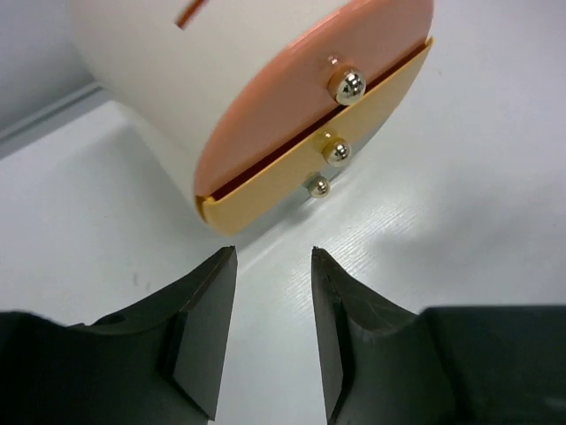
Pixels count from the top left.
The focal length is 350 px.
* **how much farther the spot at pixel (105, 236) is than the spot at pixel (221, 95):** 20.0 cm
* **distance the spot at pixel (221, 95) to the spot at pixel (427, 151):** 33.4 cm
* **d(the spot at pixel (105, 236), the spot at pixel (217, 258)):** 31.1 cm
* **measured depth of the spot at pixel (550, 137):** 45.6 cm
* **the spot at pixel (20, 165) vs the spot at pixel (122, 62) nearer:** The spot at pixel (122, 62)
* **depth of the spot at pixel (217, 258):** 12.9 cm
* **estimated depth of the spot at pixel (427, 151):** 44.0 cm
